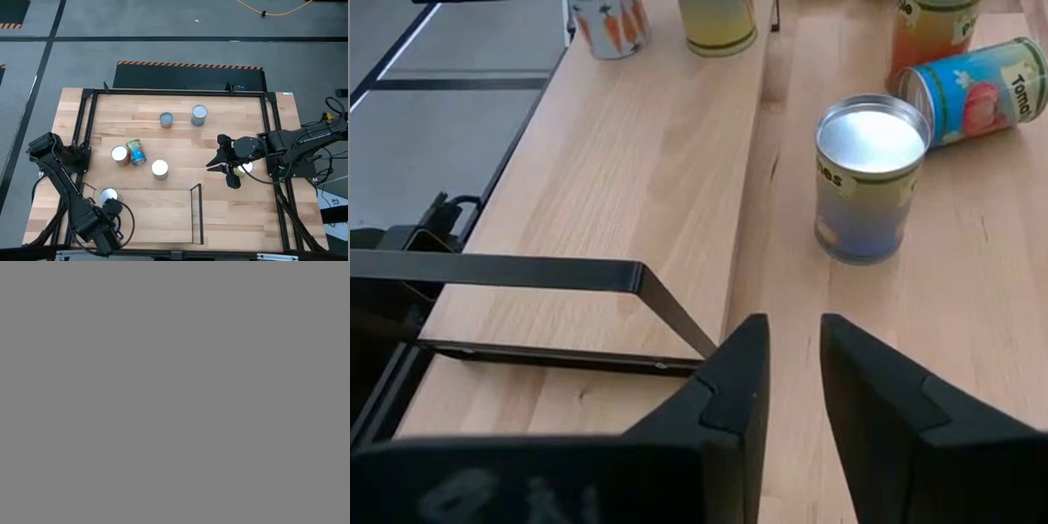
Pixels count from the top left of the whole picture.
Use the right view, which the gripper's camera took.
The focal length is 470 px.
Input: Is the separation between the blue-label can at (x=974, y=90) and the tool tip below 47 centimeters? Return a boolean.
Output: True
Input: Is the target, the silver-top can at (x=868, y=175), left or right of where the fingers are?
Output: Right
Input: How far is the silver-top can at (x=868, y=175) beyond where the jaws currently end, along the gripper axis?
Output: 17.4 centimeters
